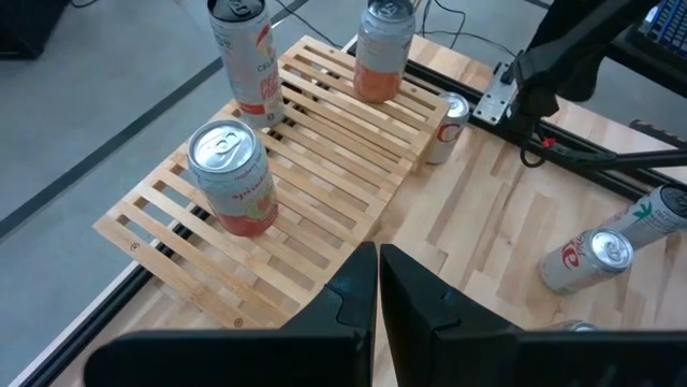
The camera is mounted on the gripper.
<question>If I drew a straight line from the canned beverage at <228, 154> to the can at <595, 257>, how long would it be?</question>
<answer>454 mm.</answer>
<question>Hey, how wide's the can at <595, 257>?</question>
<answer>66 mm.</answer>
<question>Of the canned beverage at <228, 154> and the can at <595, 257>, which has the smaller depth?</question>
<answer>The canned beverage.</answer>
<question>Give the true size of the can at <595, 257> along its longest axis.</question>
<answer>129 mm.</answer>
